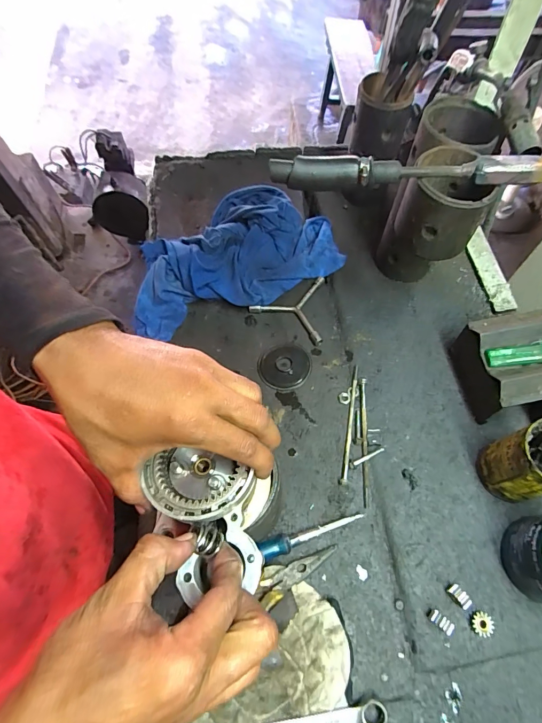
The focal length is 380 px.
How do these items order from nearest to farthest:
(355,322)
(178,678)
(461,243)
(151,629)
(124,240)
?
(178,678)
(151,629)
(461,243)
(355,322)
(124,240)

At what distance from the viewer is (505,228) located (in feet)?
5.936

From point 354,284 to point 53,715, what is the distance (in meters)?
0.564

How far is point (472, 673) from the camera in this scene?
364mm

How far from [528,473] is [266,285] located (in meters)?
0.427

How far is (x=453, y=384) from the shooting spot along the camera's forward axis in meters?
0.512

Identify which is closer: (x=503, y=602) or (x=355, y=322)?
(x=503, y=602)

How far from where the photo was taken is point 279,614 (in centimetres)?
37.0

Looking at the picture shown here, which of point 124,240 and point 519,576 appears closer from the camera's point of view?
point 519,576

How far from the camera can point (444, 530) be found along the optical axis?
425 millimetres

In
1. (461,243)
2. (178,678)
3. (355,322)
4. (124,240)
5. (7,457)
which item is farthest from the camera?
(124,240)

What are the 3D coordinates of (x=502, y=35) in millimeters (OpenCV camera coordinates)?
(299, -416, 472)

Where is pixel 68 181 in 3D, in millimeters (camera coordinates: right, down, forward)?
(-1035, -928, 2123)

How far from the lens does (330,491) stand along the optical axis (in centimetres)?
45.8

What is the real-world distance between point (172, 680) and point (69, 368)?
17.3 cm

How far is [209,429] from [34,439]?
24.6cm

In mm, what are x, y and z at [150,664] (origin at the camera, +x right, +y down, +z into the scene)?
(-57, 148, 183)

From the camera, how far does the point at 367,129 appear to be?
1.876 ft

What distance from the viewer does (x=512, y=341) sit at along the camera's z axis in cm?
44.1

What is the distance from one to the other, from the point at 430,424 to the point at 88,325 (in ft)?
1.388

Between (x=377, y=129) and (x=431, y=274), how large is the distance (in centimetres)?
23.2

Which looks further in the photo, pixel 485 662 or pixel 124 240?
pixel 124 240

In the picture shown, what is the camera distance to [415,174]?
1.200 feet
